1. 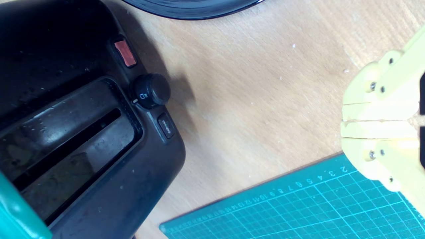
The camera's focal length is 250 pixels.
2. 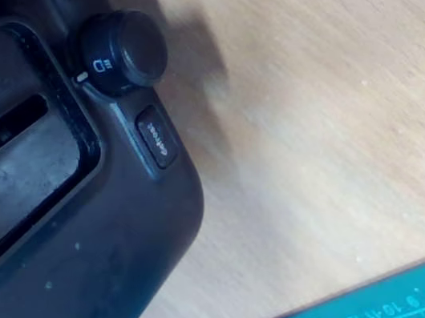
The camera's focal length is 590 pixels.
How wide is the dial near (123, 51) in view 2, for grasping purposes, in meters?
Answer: 0.036 m
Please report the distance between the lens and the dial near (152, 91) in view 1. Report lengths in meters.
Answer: 0.248 m
